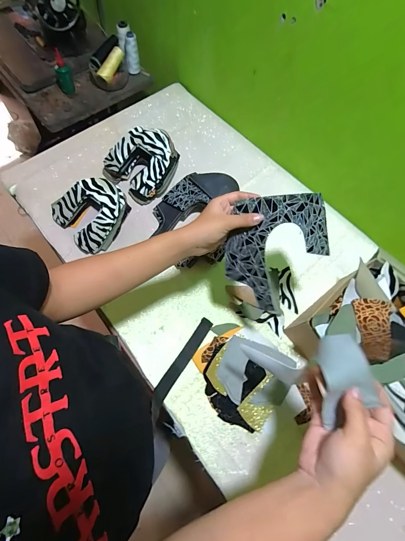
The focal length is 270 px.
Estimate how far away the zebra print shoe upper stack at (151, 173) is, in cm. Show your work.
Opposite edges: (159, 129), (116, 184)
Actual size: about 17.7 cm
Size in the image = sqrt((159 - 116)^2 + (184 - 129)^2) = 70 px
Distance = focal length * actual size / size in the image = 270 * 17.7 / 70 = 68.3 cm
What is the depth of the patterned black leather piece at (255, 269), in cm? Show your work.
Opposite edges: (276, 195), (276, 314)
Actual size: about 18.2 cm
Size in the image = 314 - 195 = 119 px
Distance = focal length * actual size / size in the image = 270 * 18.2 / 119 = 41.3 cm
